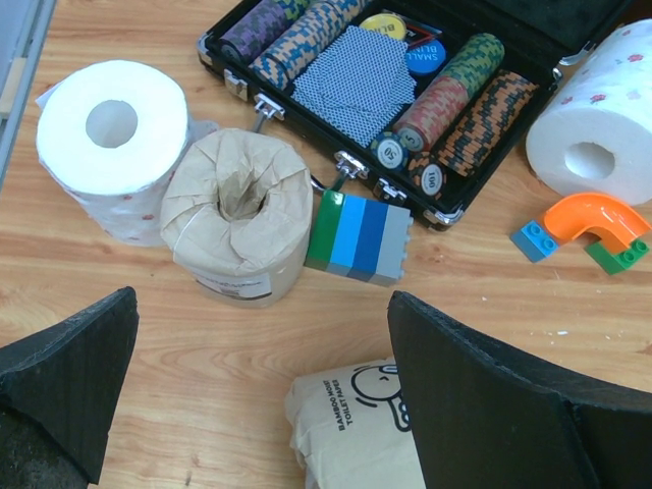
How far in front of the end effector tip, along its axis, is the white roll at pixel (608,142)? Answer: 20.2 centimetres
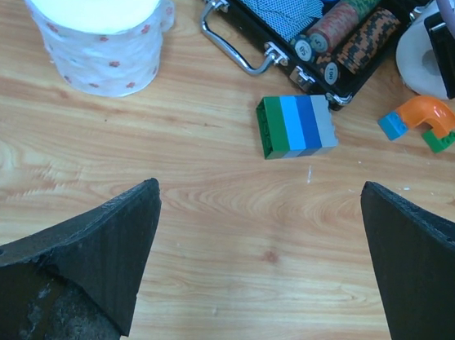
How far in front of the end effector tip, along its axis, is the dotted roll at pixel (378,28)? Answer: 33.5 centimetres
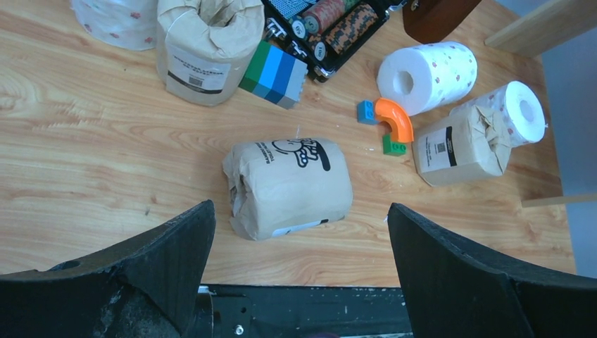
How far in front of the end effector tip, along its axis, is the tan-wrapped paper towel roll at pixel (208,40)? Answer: 19.4 centimetres
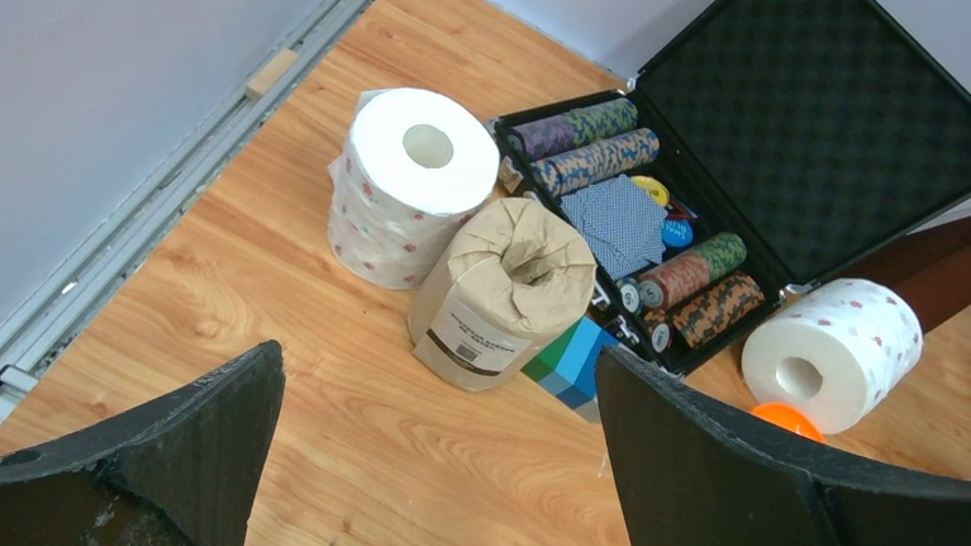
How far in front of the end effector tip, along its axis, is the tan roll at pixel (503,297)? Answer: 13.3 centimetres
